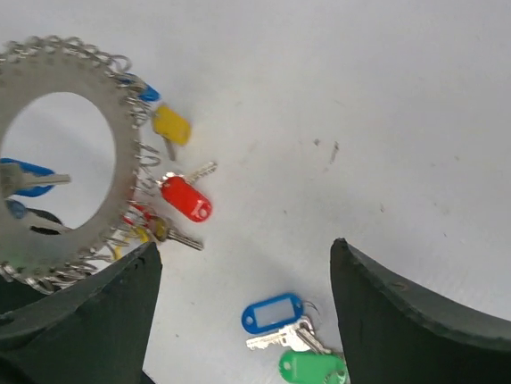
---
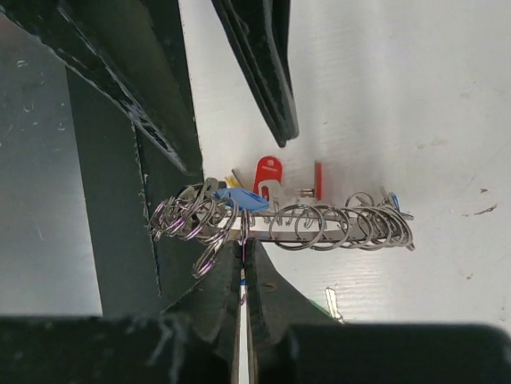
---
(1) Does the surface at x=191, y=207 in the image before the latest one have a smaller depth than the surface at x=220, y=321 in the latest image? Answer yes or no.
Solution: no
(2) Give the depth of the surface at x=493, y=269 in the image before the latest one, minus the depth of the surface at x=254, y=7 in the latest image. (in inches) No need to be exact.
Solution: 6
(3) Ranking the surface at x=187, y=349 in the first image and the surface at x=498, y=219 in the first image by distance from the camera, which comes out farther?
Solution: surface at x=187, y=349 in the first image
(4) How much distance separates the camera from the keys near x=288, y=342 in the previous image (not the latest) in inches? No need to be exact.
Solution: 11
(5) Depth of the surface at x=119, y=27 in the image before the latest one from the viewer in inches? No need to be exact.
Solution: 15
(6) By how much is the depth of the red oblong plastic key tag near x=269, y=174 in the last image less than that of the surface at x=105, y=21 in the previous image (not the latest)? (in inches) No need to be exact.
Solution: 2
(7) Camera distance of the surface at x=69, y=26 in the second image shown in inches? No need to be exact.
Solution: 4
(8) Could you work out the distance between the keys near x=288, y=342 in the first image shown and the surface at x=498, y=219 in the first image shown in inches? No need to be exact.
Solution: 7
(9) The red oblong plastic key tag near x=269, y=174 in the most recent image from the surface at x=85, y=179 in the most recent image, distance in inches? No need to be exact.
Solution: 7
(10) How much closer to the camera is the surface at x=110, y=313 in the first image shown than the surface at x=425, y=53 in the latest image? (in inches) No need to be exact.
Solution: 9
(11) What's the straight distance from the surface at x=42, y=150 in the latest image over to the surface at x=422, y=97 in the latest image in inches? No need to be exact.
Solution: 14
